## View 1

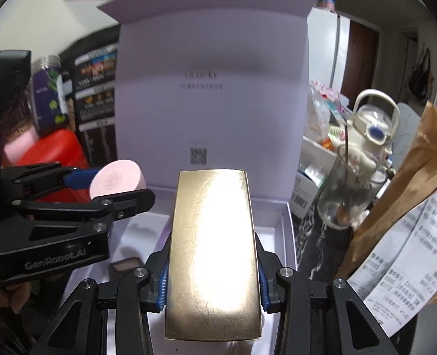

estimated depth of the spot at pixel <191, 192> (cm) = 10.8
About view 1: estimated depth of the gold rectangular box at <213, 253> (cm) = 8.5
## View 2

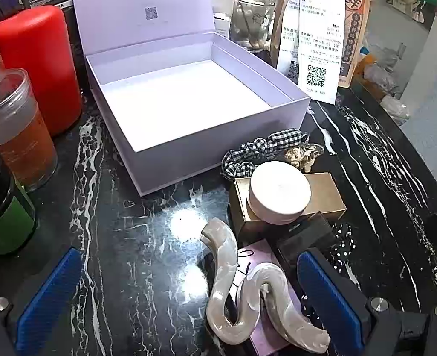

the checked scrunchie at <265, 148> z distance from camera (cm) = 25.8
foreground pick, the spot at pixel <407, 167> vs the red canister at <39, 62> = red canister at <39, 62>
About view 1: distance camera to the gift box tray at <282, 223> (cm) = 21.1
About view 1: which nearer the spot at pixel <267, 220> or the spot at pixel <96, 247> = spot at pixel <96, 247>
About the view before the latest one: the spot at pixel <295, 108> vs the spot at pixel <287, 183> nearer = spot at pixel <295, 108>
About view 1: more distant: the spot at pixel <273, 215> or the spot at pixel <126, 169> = spot at pixel <273, 215>
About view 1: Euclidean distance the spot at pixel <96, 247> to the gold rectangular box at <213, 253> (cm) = 5.9
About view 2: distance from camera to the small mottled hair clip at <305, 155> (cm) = 26.9
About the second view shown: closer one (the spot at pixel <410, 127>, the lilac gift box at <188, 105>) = lilac gift box at <188, 105>
